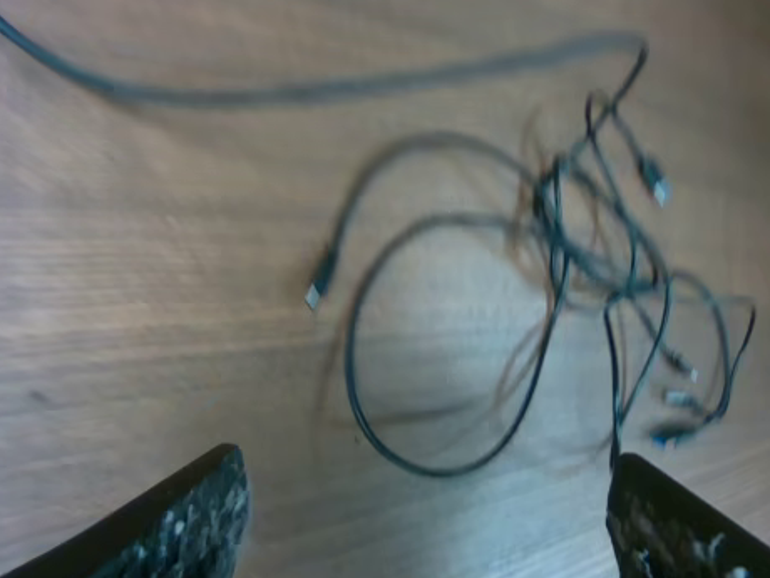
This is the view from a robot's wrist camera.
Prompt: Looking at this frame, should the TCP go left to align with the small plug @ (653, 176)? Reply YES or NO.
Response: NO

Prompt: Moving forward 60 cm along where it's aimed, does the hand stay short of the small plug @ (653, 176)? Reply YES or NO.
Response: NO

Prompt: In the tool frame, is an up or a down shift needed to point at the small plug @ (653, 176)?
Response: down

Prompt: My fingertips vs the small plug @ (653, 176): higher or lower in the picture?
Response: lower

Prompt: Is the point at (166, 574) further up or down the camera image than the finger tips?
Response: down

